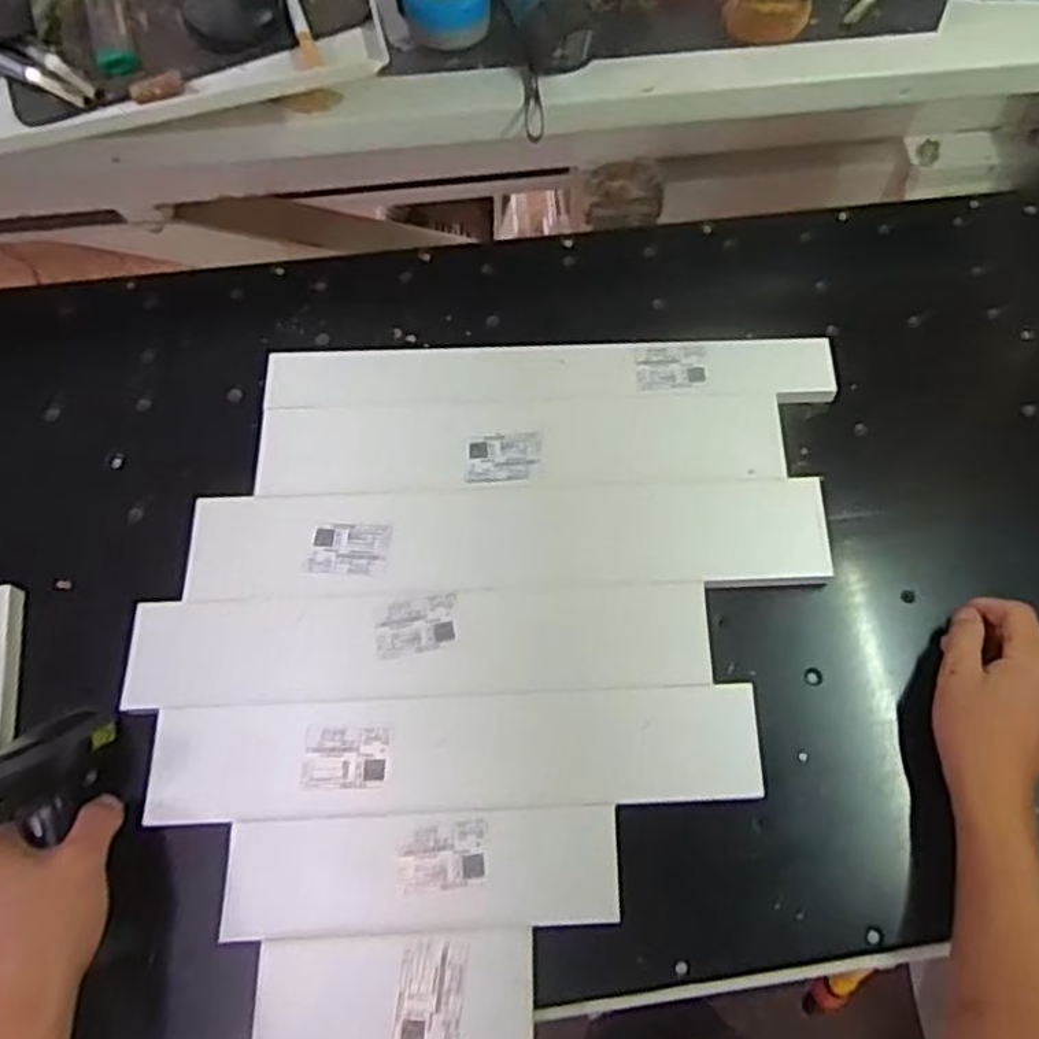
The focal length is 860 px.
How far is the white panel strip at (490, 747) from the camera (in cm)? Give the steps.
Opposite edges: (151, 767), (760, 739)
True size ≈ 40.7 cm
Apparent size = √((760 - 151)² + (767 - 739)²) = 610 px
Depth = focal length × true size / apparent size = 860 × 40.7 / 610 = 57.4 cm
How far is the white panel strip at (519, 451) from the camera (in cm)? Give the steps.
Opposite edges: (256, 454), (782, 434)
True size ≈ 40.7 cm
Apparent size = √((782 - 256)² + (454 - 434)²) = 526 px
Depth = focal length × true size / apparent size = 860 × 40.7 / 526 = 66.5 cm
